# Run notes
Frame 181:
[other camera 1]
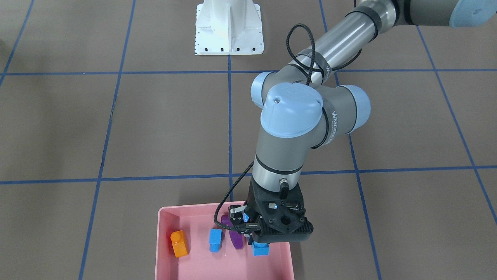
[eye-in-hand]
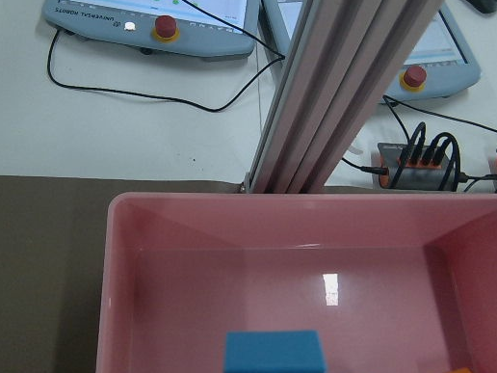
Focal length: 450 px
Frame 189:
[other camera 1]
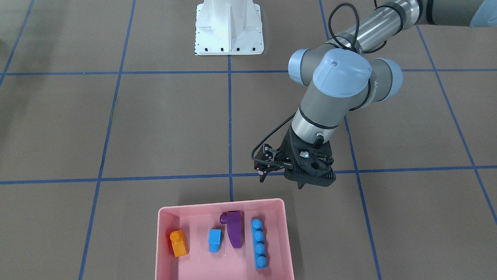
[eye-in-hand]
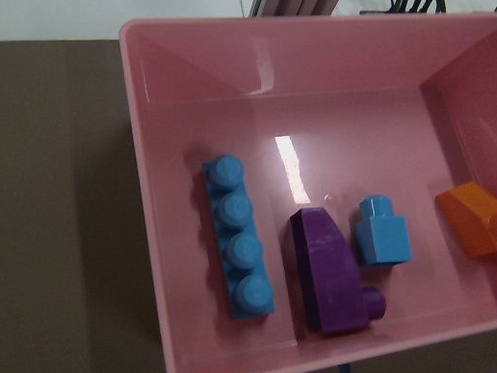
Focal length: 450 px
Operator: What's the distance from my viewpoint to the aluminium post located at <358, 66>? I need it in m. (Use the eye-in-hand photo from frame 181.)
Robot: approx. 0.263 metres
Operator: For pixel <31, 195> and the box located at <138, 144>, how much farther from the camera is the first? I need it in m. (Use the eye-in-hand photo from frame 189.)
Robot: approx. 0.076 metres
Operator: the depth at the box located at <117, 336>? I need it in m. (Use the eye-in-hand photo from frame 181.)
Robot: approx. 0.306 metres
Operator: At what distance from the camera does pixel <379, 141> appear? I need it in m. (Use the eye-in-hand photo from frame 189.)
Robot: approx. 0.426 metres
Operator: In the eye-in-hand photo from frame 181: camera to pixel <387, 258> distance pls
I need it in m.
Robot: approx. 0.437 metres
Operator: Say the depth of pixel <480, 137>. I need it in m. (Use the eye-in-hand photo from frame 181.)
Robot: approx. 0.664 metres
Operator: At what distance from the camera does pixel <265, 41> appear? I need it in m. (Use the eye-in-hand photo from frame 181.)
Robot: approx. 0.677 metres
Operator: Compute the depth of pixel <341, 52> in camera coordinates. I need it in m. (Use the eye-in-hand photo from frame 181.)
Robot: approx. 0.250 metres
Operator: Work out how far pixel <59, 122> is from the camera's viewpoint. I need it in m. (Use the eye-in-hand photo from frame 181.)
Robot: approx. 0.576 metres
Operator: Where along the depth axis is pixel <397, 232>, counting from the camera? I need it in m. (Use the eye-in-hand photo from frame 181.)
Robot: approx. 0.411 metres
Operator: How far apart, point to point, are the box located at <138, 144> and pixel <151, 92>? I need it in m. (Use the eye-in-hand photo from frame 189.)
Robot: approx. 0.118 metres
